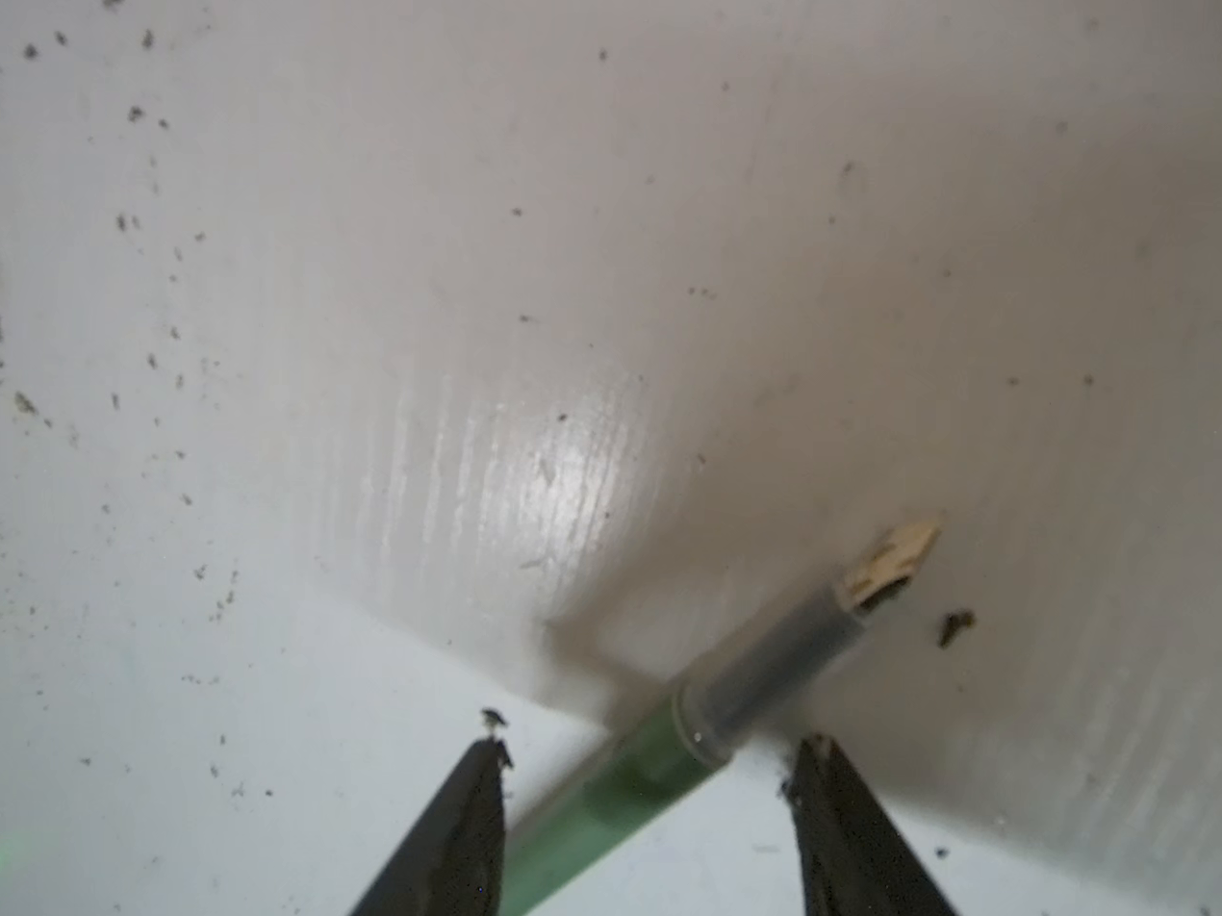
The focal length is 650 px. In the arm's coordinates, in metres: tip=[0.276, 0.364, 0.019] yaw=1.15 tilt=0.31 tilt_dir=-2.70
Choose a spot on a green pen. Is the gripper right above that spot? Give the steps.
Green pen: pixel (605, 806)
Going straight down, the gripper lands at: (652, 744)
Error right in the image: about -0.009 m
Error up in the image: about -0.014 m
Image right, in the arm's axes = (cos(yaw), sin(yaw)) = (cos(1.15), sin(1.15)) = (0.408, 0.913)
Image up, in the arm's axes = (-sin(yaw), cos(yaw)) = (-0.913, 0.408)
Move = error right * image right + error up * image up = -0.009 * (0.408, 0.913) + (-0.014) * (-0.913, 0.408) = (0.009, -0.014) m
New position = tip + move = (0.276, 0.364) + (0.009, -0.014) = (0.285, 0.350) m
Length of the move = sqrt(0.009^2 + (-0.014)^2) = 0.017 m
Lined up (within 0.02 m)? 0.017 < 0.02, so yes
